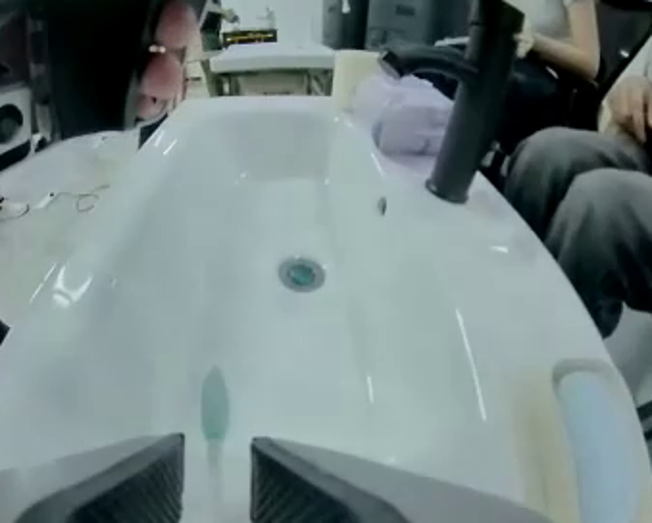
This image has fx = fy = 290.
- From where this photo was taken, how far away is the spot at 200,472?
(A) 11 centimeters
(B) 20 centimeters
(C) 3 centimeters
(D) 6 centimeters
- B
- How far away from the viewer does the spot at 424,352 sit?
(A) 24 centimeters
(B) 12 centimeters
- A
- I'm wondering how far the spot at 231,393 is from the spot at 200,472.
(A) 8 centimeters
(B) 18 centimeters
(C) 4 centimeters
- A
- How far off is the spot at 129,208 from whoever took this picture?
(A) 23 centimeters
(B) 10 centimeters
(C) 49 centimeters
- A
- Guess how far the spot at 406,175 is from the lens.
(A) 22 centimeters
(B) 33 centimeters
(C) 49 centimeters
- B
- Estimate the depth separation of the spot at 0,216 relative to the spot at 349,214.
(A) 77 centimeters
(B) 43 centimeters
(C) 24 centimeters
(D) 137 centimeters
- A
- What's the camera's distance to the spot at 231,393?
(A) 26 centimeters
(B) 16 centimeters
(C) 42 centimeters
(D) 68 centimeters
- A
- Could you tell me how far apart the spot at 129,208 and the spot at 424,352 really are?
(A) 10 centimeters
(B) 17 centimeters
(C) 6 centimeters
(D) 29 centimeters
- D
